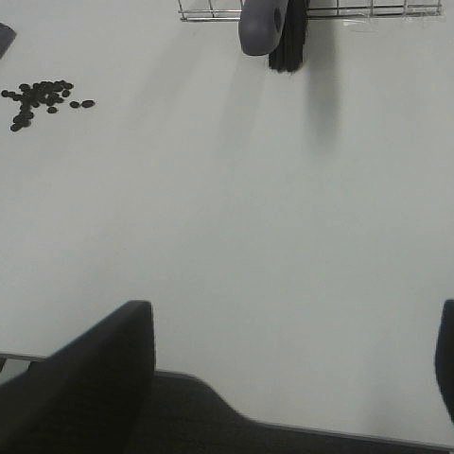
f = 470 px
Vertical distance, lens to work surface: 33.9 cm.
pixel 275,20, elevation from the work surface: 12.3 cm.
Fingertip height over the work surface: 22.1 cm.
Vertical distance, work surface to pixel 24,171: 0.0 cm.
